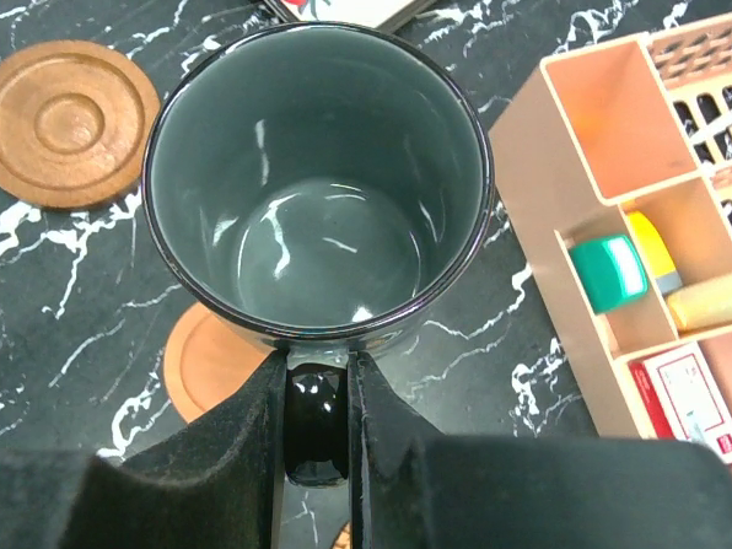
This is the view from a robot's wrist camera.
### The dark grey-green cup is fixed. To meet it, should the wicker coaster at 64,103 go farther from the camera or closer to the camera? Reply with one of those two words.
closer

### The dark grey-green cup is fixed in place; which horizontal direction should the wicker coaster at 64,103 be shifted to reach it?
right

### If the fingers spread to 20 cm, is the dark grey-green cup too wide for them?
No.

